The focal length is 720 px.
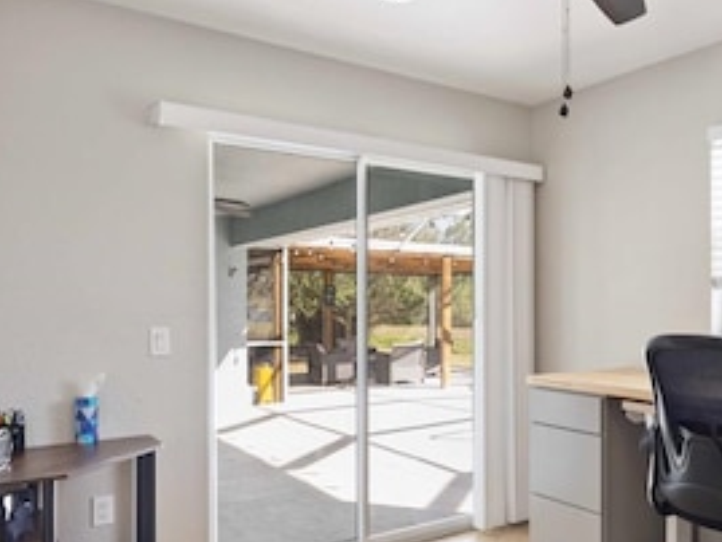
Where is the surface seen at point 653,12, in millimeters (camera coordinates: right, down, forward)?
(1218, -1078, 2831)

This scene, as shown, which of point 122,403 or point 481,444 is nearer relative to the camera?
point 122,403

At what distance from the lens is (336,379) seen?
12.4 feet

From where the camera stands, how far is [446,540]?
3.83 m

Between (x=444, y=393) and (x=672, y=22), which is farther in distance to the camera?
(x=444, y=393)

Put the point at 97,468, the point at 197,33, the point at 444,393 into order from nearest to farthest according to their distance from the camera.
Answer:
the point at 97,468
the point at 197,33
the point at 444,393

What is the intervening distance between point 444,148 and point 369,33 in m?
0.85

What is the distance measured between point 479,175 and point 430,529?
1995 millimetres

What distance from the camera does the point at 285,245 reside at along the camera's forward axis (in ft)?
12.1

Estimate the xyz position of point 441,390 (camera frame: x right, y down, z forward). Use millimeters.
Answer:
(485, 685, 4086)

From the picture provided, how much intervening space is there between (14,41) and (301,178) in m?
1.23

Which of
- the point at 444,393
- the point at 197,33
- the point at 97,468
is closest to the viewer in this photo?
the point at 97,468

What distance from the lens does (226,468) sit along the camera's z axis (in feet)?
11.6

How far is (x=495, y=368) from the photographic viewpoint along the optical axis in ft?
13.2

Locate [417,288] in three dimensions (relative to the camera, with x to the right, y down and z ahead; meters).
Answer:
(0.34, 0.10, 4.02)

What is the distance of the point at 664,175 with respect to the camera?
3347 mm

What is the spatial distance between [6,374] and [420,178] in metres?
2.11

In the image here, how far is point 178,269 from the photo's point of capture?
11.0ft

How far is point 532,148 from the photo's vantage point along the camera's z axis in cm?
429

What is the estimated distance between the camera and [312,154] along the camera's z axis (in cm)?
373

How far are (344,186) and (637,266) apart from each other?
1554mm

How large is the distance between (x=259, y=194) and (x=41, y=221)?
0.91 m
